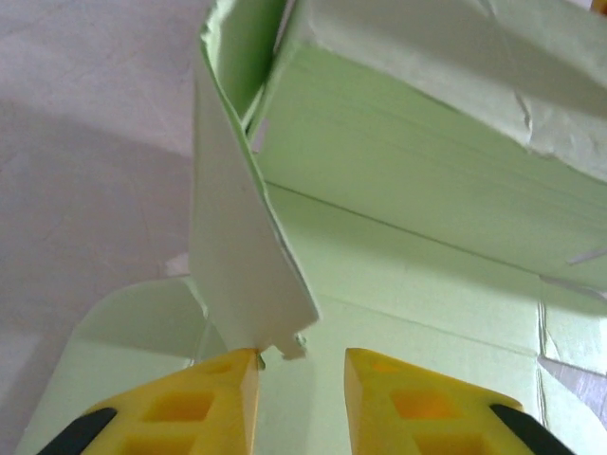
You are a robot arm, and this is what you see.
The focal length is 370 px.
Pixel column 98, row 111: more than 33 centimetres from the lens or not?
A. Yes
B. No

B. No

